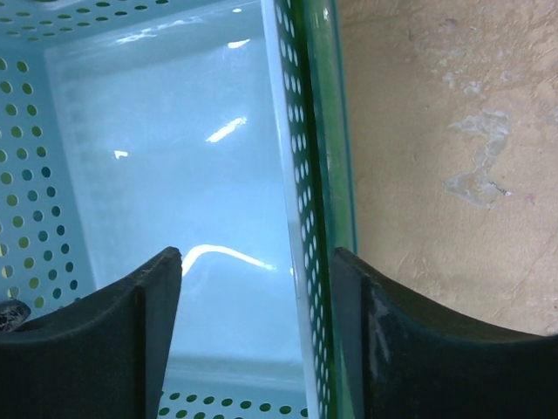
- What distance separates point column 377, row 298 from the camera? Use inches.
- About 3.7 inches.
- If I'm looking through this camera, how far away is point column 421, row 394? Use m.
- It's about 0.068 meters away.
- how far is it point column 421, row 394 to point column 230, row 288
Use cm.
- Just about 22.4 centimeters.
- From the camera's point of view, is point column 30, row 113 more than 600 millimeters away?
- No
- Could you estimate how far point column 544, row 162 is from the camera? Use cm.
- Depth: 22.6 centimeters.
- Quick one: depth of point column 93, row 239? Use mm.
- That's 294 millimeters.
